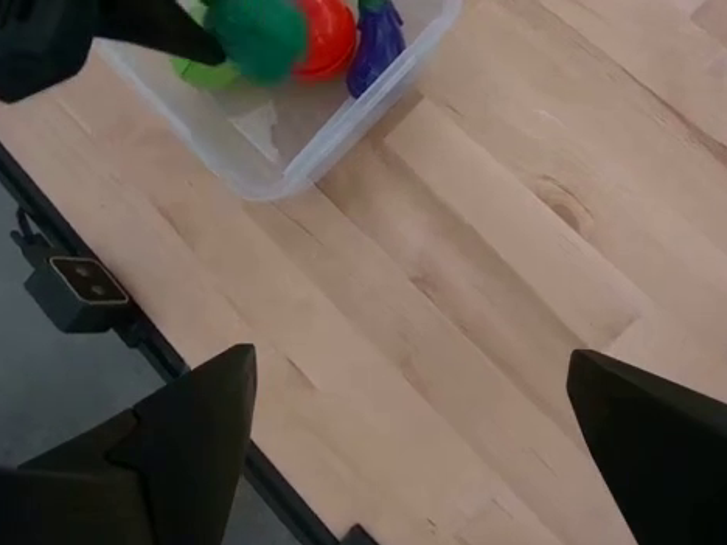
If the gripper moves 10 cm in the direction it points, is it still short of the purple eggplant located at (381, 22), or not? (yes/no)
yes
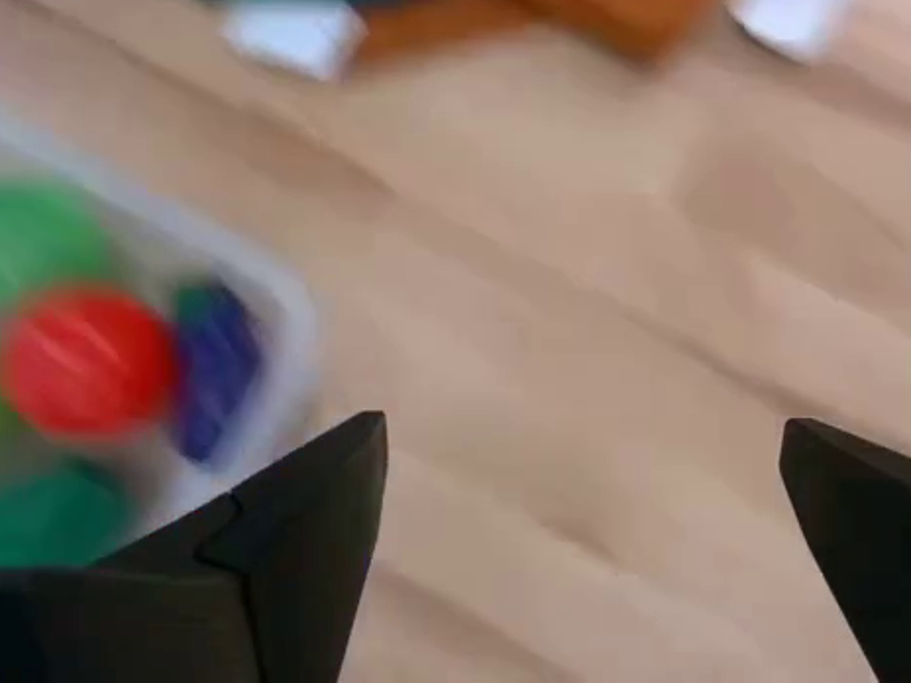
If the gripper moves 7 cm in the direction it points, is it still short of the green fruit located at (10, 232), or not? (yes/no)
yes
